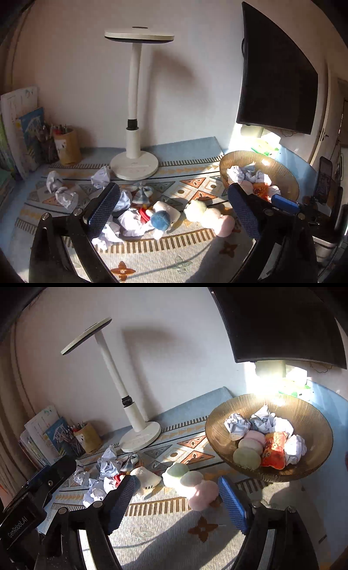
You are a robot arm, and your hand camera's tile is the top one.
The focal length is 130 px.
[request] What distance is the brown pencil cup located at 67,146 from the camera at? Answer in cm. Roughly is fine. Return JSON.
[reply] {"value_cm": 34}
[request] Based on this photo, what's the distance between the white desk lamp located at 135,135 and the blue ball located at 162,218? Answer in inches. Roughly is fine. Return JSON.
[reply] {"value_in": 11}
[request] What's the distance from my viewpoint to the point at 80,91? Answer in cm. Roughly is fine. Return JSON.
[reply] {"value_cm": 37}
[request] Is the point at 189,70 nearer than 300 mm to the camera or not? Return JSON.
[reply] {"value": false}
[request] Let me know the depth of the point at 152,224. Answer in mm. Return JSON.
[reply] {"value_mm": 201}
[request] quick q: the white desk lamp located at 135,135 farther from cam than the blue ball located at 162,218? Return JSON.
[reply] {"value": true}
